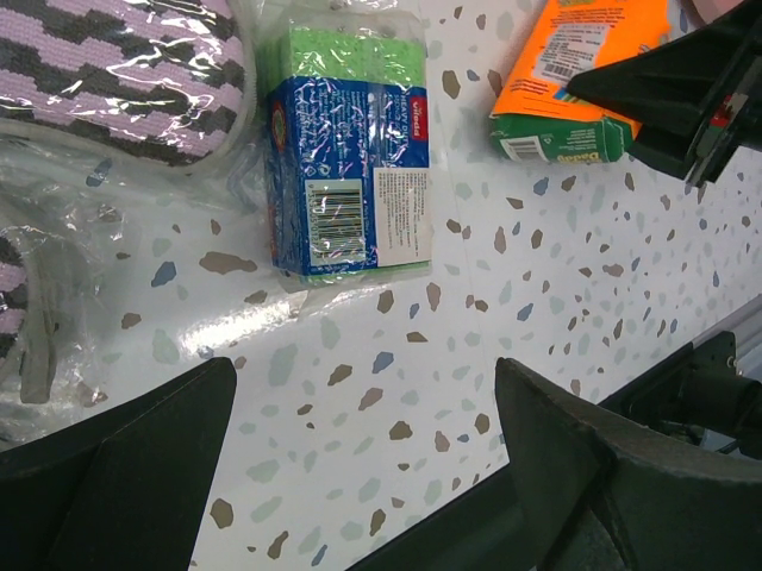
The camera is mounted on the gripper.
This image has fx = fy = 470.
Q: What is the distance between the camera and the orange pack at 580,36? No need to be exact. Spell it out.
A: thirty centimetres
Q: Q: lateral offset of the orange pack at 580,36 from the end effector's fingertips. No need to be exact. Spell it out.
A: fourteen centimetres right
